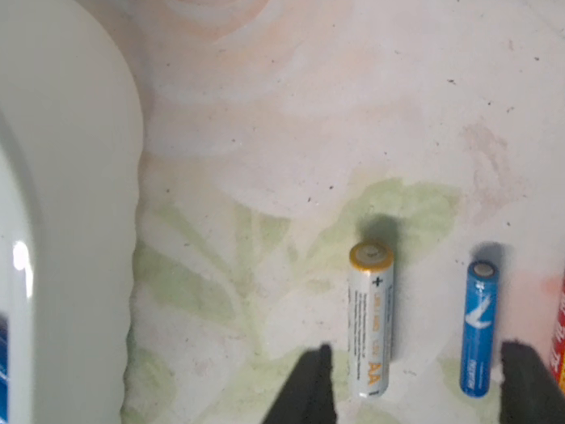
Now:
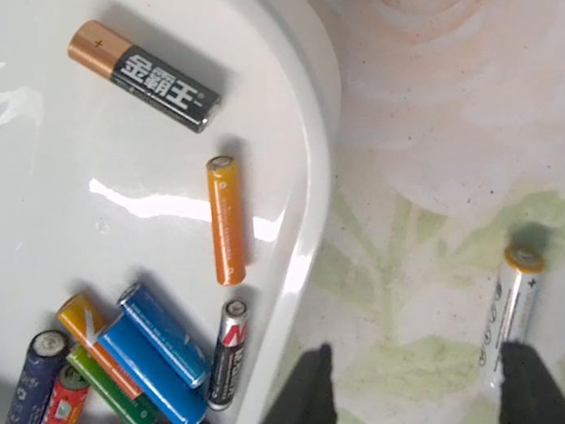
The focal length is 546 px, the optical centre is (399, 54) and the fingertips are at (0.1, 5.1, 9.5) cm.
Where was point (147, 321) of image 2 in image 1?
out of view
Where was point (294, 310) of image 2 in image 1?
[64, 341]
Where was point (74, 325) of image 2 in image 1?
out of view
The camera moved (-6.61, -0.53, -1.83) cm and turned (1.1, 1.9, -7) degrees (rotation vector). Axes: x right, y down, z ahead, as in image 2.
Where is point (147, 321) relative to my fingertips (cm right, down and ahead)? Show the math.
Same point in image 1: out of view, so can't triangulate
Depth by eye ≈ 20.7 cm
Right of the camera ≈ -9.6 cm
Down from the camera ≈ 9.5 cm
From the fingertips = (right, down, depth) - fingertips = (-9.6, 9.5, 20.7) - (0.1, 5.1, 9.5) = (-9.7, 4.4, 11.2) cm
Is that point where the fingertips would close? no
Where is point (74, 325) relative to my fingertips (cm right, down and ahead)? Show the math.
Same point in image 1: out of view, so can't triangulate
Depth by eye ≈ 21.0 cm
Right of the camera ≈ -12.6 cm
Down from the camera ≈ 9.8 cm
From the fingertips = (right, down, depth) - fingertips = (-12.6, 9.8, 21.0) - (0.1, 5.1, 9.5) = (-12.7, 4.7, 11.5) cm
Is that point where the fingertips would close? no
